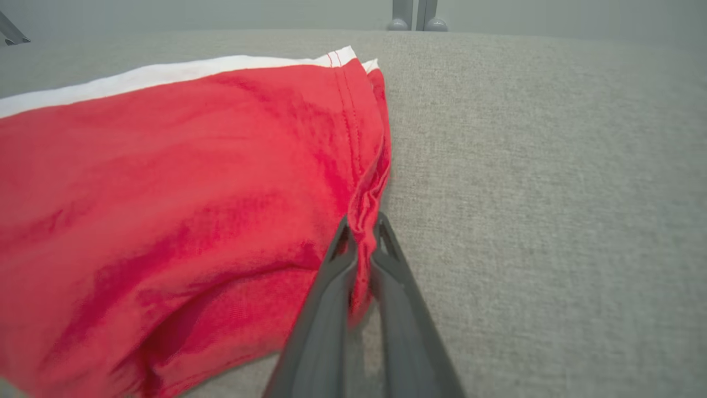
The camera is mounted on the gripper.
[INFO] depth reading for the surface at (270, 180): 119 millimeters
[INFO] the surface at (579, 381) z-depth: 84 millimeters
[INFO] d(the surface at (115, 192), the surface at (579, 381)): 194 millimeters
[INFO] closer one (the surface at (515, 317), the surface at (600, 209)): the surface at (515, 317)
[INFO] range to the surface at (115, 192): 120 millimeters
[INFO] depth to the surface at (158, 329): 94 millimeters
